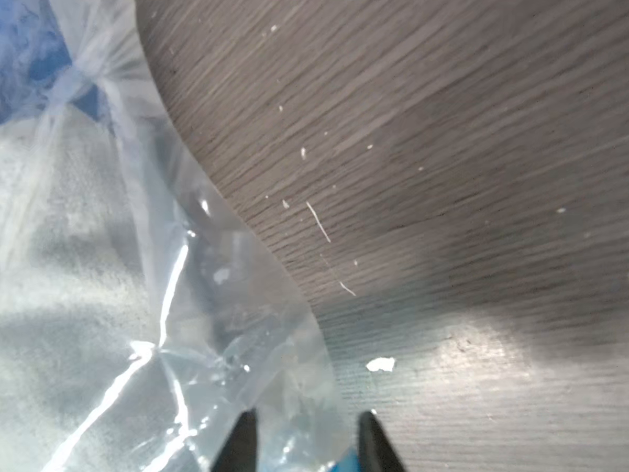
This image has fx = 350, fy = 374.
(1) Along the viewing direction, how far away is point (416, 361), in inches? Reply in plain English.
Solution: Depth: 5.1 in.
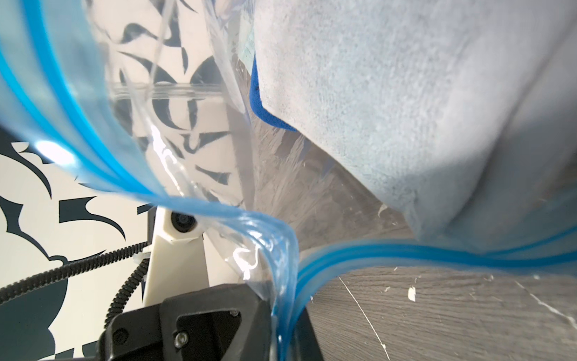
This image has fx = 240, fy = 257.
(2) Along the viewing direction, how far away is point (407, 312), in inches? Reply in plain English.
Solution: Depth: 7.3 in.
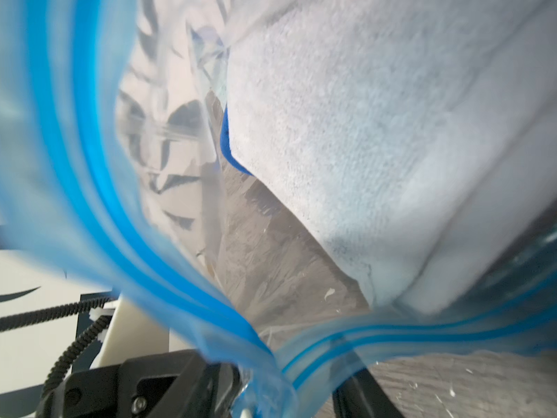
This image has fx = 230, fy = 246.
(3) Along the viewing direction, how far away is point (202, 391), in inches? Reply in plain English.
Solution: Depth: 3.3 in.
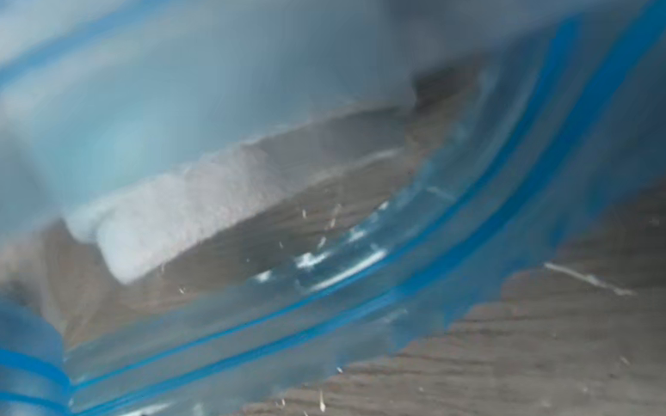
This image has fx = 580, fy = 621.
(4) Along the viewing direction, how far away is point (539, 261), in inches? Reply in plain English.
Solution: Depth: 5.1 in.
